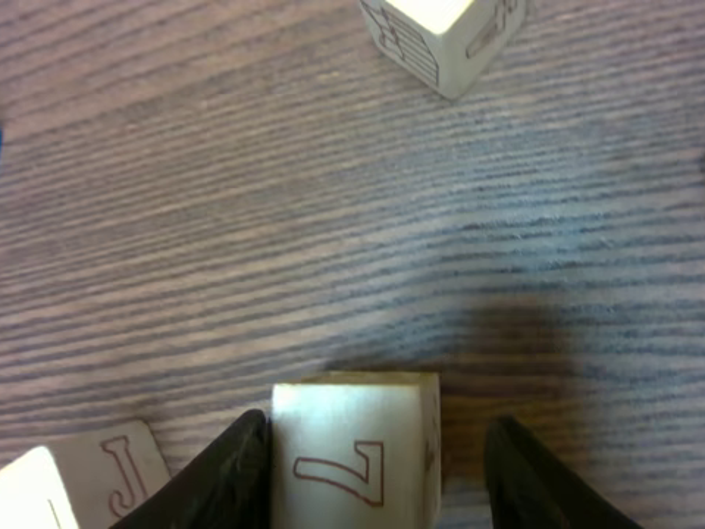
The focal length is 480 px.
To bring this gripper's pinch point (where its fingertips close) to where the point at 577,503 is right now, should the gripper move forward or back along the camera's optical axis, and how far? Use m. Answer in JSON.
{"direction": "back", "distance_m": 0.036}

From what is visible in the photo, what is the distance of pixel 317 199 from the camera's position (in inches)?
5.18

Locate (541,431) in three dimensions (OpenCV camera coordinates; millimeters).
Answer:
(44, 39, 107)

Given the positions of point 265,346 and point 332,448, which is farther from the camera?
point 265,346

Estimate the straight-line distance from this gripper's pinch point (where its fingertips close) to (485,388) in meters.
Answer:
0.03

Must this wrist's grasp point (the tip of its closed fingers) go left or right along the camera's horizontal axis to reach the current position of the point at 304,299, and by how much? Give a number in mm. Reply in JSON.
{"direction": "left", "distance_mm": 20}

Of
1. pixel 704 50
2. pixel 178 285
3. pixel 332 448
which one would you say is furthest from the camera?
pixel 178 285

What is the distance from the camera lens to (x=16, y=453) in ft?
0.48

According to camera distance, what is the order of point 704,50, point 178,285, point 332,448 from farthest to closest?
point 178,285
point 704,50
point 332,448

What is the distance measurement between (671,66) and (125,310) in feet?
0.53

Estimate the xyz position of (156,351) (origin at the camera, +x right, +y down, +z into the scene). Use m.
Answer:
(-0.055, 0.025, 0.140)

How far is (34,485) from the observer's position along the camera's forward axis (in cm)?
10.7

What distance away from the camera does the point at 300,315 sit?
128 mm

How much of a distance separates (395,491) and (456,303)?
0.05m

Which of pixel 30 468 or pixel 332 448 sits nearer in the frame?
pixel 332 448

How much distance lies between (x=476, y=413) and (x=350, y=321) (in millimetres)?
39

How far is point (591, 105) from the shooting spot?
114 mm

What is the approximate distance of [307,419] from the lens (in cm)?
8.8

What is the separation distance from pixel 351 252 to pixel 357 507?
0.208 feet

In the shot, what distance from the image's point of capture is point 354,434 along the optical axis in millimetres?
85

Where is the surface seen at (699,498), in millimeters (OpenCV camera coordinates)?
(74, 50, 95)

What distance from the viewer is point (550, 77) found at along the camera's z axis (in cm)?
11.8

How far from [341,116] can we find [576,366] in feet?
0.29

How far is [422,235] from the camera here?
0.12 metres

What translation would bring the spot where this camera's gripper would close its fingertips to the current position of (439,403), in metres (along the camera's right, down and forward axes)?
(0.013, -0.001, 0.018)

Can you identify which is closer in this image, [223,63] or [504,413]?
[504,413]

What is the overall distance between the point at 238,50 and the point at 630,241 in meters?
0.12
